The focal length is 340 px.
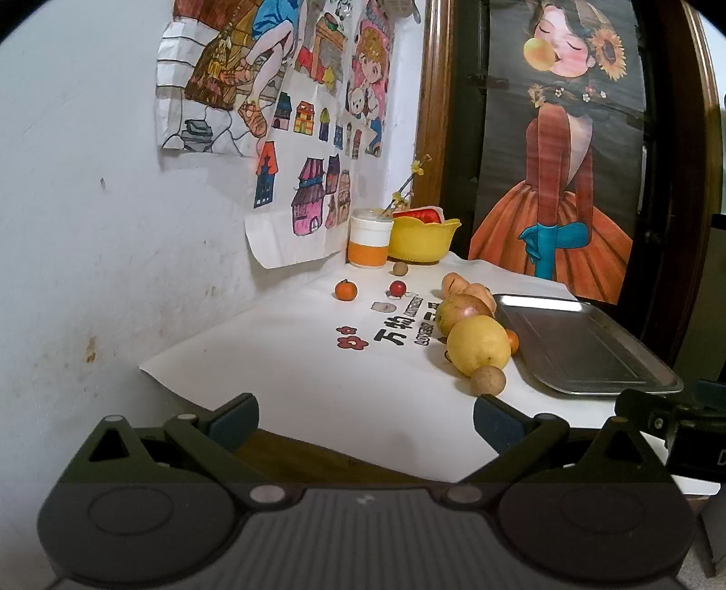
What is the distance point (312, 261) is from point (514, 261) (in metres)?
0.772

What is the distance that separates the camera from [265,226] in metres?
0.377

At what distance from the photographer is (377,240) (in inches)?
24.66

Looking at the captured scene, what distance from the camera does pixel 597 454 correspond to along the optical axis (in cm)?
6.4

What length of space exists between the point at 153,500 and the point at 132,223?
0.770ft

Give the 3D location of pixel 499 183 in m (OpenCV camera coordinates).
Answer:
(0.426, -0.420, 0.959)

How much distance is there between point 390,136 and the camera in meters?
0.788

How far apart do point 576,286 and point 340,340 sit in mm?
1004

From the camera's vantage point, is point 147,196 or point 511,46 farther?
point 511,46

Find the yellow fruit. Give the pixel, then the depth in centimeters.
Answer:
(477, 344), 26.5 centimeters

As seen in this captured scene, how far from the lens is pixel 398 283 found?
49.0 centimetres

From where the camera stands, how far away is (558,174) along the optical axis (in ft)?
2.929

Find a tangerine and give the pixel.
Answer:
(512, 341)

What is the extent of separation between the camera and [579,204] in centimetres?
90.4

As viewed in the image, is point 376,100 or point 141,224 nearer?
point 141,224

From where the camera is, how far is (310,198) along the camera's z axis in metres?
0.451

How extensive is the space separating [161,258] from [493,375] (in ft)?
0.941

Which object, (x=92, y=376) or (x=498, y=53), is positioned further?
(x=498, y=53)

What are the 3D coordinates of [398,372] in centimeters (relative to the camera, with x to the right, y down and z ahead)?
(2.8, 5.0, 28.8)
